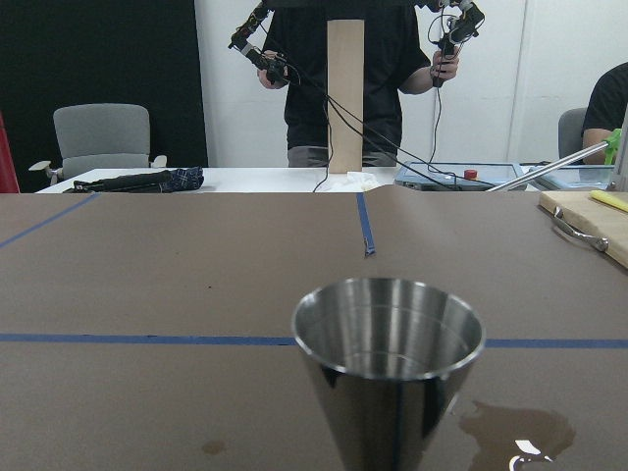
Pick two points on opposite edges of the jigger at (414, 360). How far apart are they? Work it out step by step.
Physical span ≈ 4.5 cm
Edge pixels: (318, 397), (484, 334)
Span in the image = sqrt((484 - 318)^2 + (397 - 334)^2) = 178 px
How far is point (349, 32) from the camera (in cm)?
116.7
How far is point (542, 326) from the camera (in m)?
0.33
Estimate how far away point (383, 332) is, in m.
0.14
